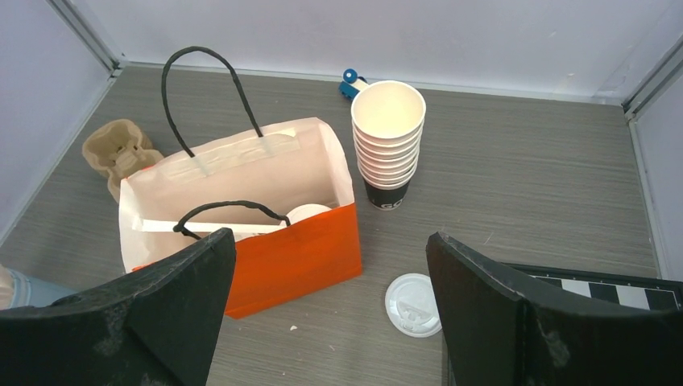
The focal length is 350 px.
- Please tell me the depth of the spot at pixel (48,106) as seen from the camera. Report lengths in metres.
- 0.763m.
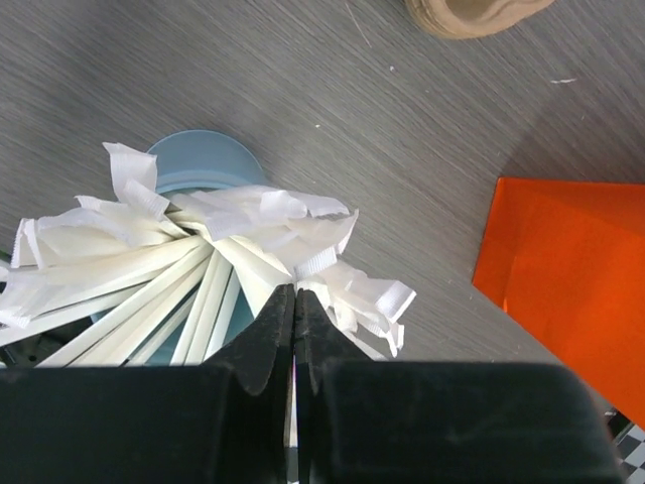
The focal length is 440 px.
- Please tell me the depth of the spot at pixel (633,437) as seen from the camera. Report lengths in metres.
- 0.577m.
